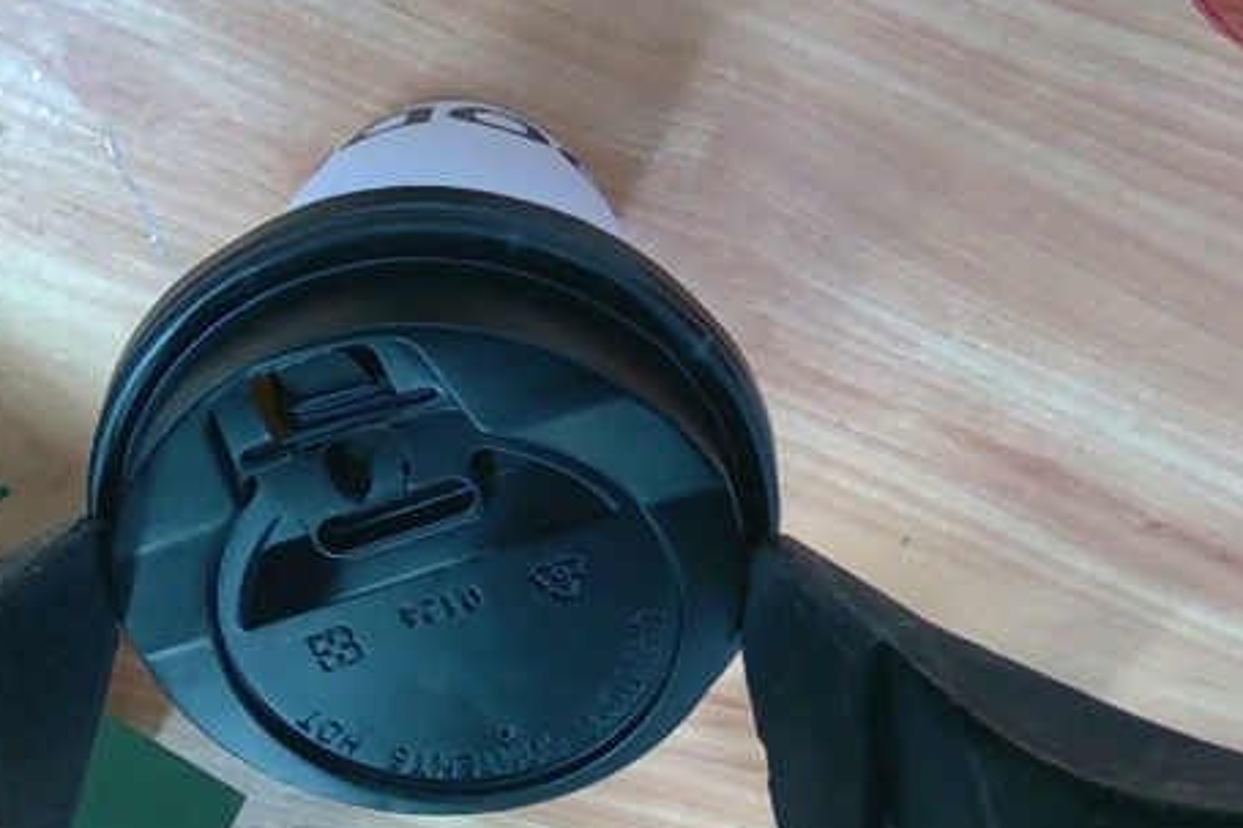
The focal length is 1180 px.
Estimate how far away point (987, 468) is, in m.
0.272
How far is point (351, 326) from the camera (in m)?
0.123
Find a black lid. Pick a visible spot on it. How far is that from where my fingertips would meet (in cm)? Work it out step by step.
Where the fingertips would meet: pixel (424, 545), depth ~ 14.9 cm
Black lid: pixel (430, 471), depth ~ 13.2 cm
Forward = object depth - fingertip depth = 13.2 - 14.9 = -1.7 cm
Right of the fingertips ~ 0.1 cm
Down from the fingertips ~ -1.0 cm
Straight-line distance = sqrt(forward**2 + right**2 + down**2) = sqrt((-1.7)**2 + 0.1**2 + (-1.0)**2) = 2.0 cm
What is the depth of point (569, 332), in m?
0.127
